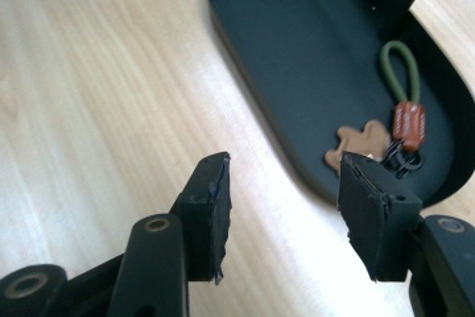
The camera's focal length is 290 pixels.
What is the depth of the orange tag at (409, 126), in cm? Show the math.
Actual size ≈ 2.5 cm
Edges: (393, 126), (424, 126)
Apparent size = 424 - 393 = 31 px
Depth = focal length * actual size / apparent size = 290 * 2.5 / 31 = 23.4 cm
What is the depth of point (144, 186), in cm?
22.5
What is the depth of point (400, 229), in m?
0.071
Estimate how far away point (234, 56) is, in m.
0.253
